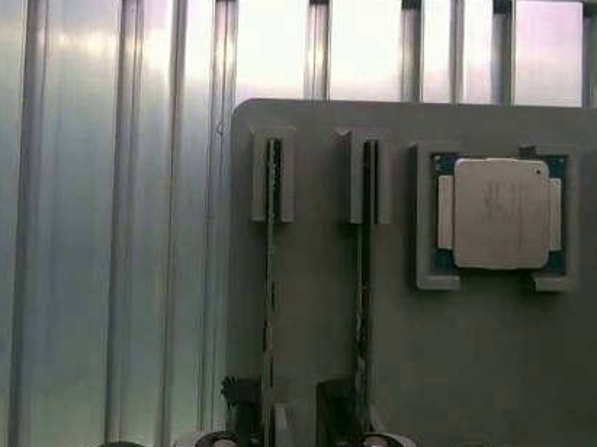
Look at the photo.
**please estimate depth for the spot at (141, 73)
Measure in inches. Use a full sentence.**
In this image, the depth of the spot at (141, 73) is roughly 9.2 in.

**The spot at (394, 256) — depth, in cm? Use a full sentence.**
Measured from the camera, the spot at (394, 256) is 23.7 cm away.

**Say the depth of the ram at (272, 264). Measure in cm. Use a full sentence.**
Looking through the camera, the ram at (272, 264) is about 23.2 cm away.

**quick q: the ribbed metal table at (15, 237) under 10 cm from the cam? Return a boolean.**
false

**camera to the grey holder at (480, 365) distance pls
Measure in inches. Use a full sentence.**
The camera sees the grey holder at (480, 365) at a depth of 9.5 in.

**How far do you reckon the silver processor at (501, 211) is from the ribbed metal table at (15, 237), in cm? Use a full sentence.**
The straight-line distance between the silver processor at (501, 211) and the ribbed metal table at (15, 237) is 19.6 cm.

